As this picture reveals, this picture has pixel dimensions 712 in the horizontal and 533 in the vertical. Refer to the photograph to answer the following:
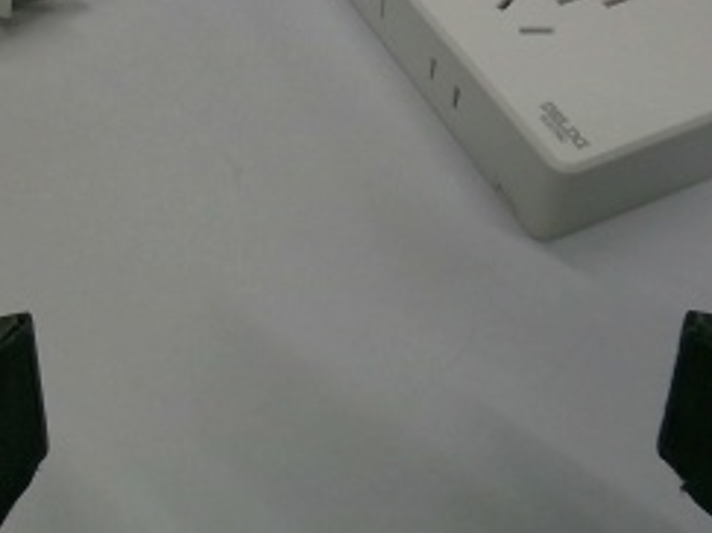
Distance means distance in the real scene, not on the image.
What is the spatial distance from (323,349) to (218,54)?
0.113 meters

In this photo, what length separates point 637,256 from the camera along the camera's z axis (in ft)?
0.511

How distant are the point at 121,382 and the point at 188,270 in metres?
0.033

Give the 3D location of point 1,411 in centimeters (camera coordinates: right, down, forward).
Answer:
(-4.5, 1.8, 7.5)

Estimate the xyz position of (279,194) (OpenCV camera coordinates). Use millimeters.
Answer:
(-21, -19, 171)

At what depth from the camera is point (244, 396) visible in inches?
5.45

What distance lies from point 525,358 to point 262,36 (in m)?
0.135

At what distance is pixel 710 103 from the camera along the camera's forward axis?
149mm

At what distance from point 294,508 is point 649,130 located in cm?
11.0

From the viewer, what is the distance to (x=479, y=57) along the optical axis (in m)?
0.161

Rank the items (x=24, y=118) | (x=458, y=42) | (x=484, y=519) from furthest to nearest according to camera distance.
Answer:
(x=24, y=118), (x=458, y=42), (x=484, y=519)

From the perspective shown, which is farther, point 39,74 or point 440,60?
point 39,74

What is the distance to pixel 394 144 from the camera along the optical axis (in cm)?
17.9

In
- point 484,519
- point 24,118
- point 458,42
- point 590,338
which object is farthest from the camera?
point 24,118

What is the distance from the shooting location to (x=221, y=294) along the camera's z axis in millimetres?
154

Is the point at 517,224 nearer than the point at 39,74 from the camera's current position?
Yes

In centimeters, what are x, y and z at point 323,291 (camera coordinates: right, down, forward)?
(-0.8, 0.6, 15.4)

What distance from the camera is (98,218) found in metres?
0.169

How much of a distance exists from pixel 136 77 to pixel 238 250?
0.265ft

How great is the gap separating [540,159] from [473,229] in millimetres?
24

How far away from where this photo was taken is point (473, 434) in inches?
5.22

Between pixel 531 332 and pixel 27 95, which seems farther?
pixel 27 95

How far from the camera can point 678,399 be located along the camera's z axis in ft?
0.298
